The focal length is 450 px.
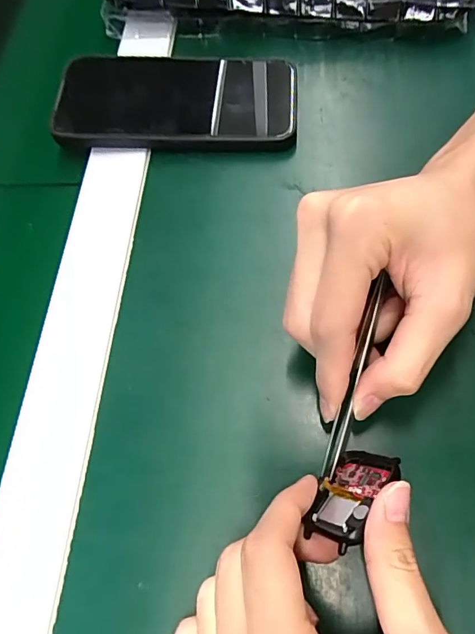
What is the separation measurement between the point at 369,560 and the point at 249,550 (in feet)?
0.153

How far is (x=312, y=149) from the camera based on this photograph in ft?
1.012

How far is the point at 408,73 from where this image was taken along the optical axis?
13.17 inches

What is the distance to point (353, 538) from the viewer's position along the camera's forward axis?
0.169 metres

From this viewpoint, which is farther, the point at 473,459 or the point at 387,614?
the point at 473,459

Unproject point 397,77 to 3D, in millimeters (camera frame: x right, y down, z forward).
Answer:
(125, -179, 334)

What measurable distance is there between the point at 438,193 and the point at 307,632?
0.599 ft

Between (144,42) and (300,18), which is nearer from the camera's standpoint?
(300,18)

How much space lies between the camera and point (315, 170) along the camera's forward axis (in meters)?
0.300

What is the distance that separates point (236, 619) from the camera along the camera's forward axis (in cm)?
15.7

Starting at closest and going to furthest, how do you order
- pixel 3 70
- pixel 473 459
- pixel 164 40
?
pixel 473 459 < pixel 164 40 < pixel 3 70

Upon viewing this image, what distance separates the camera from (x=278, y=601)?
14.5 cm

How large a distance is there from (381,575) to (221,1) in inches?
15.19

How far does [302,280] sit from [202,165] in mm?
153

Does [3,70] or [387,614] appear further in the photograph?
[3,70]

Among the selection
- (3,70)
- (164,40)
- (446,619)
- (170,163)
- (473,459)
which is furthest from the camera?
(3,70)

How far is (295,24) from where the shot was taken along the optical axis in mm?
349

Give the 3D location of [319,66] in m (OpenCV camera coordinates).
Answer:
(0.067, -0.187, 0.346)

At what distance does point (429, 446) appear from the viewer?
211 mm

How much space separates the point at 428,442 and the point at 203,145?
0.237 metres

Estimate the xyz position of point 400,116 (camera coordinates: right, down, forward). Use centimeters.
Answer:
(12.1, -14.2, 31.5)

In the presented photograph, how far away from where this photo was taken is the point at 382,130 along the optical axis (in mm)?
311

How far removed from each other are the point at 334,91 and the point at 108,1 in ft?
0.630
